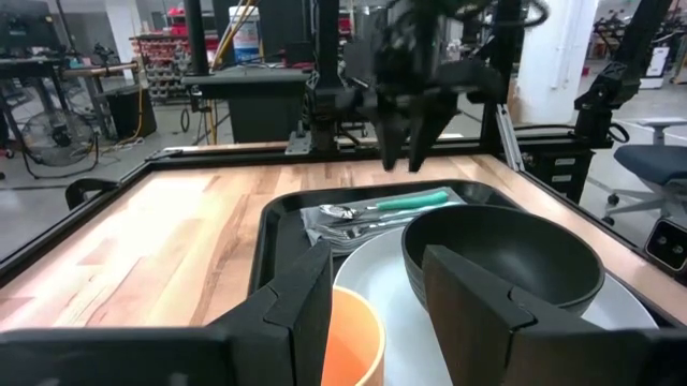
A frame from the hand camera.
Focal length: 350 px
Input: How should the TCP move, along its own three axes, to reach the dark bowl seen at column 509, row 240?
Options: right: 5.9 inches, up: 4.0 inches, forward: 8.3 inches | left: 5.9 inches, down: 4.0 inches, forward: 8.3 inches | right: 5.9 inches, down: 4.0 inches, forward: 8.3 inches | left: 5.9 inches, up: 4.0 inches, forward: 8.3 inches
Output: right: 5.9 inches, down: 4.0 inches, forward: 8.3 inches
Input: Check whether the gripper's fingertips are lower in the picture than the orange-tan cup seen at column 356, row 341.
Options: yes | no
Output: no
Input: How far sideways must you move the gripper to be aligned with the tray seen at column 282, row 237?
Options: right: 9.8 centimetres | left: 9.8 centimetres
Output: left: 9.8 centimetres
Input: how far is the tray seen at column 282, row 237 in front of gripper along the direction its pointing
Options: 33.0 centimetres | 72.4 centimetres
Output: 33.0 centimetres
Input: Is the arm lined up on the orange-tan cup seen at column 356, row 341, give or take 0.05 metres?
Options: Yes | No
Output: No
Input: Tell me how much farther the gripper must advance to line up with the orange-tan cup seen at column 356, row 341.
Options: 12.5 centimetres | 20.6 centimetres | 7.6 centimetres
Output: 7.6 centimetres
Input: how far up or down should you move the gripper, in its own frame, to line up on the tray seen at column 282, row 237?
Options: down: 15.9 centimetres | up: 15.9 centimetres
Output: down: 15.9 centimetres
